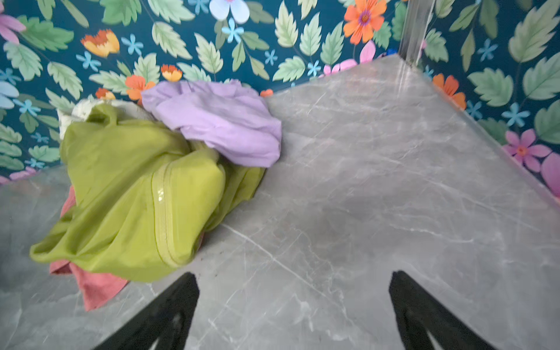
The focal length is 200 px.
Taking the lilac cloth located at (218,113) as the starting point, is the pink cloth located at (100,287) up or down in the frame? Down
In terms of horizontal position, does the gripper sit left of the lilac cloth located at (218,113)? No
Looking at this image, is the lilac cloth located at (218,113) placed to the right or the left of the pink cloth located at (100,287)? Right
